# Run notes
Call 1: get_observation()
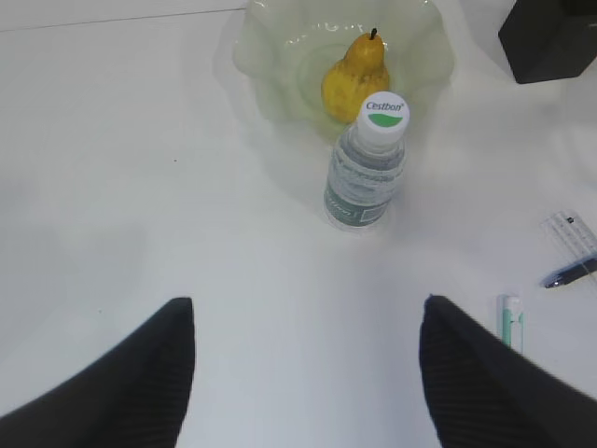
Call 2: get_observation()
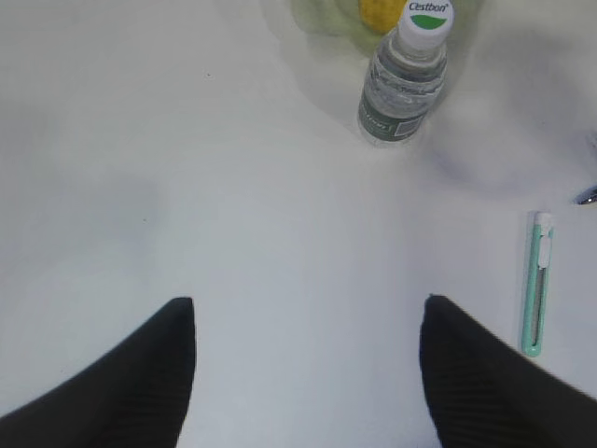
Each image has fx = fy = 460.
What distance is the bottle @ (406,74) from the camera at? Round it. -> Approx. 33cm.
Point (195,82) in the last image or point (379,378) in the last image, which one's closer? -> Point (379,378) in the last image.
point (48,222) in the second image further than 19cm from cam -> Yep.
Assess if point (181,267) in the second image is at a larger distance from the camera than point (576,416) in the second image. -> Yep.
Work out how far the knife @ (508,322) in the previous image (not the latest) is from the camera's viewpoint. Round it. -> Approx. 41cm.
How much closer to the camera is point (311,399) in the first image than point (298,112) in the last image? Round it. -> 7cm.
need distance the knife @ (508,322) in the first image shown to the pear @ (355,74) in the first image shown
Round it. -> Approx. 26cm.
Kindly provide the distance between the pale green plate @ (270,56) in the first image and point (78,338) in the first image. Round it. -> Approx. 33cm.
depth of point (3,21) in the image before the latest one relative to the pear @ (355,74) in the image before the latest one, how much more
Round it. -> Approx. 11cm.
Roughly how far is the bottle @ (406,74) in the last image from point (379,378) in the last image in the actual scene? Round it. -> Approx. 26cm.
